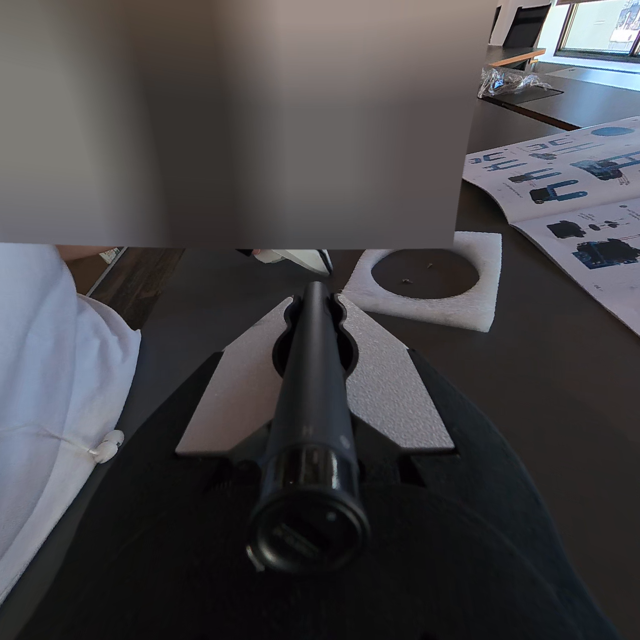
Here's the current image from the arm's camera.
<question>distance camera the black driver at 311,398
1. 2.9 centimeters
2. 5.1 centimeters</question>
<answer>2</answer>
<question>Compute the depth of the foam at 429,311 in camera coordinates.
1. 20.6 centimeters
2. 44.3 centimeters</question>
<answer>1</answer>
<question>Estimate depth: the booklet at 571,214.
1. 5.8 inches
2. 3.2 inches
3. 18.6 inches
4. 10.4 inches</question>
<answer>4</answer>
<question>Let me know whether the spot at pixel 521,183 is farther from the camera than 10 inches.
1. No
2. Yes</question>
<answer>2</answer>
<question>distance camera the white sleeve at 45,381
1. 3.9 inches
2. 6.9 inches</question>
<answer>2</answer>
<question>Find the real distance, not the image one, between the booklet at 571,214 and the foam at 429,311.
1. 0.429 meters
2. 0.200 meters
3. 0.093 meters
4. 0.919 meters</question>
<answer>2</answer>
